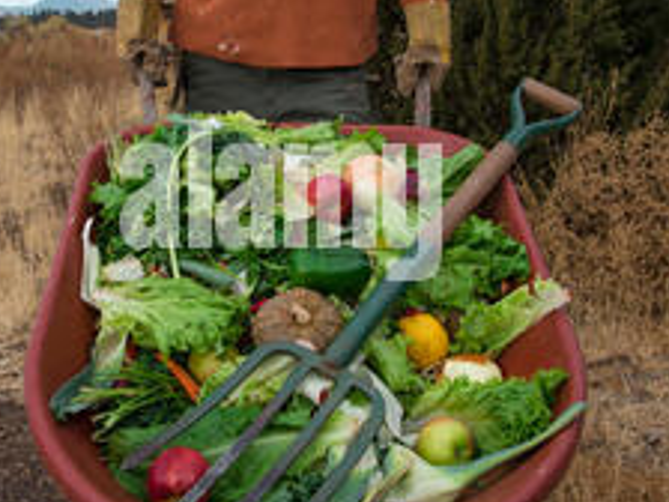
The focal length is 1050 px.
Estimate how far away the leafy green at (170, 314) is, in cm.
182.2
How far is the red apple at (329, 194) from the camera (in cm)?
198.7
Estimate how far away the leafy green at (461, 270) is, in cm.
198.9
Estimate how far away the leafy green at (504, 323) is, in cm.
187.3
